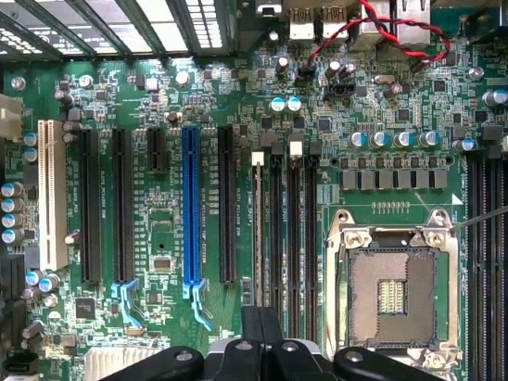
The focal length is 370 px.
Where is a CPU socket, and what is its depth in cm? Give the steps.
Location: (390, 281)
Opposite edges: (326, 285), (457, 285)
Size in the image = 457 - 326 = 131 px
Actual size ≈ 7.6 cm
Distance = focal length × actual size / size in the image = 370 × 7.6 / 131 = 21.5 cm
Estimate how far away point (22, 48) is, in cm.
20.0
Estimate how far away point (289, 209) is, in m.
0.21
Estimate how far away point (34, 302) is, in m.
0.22
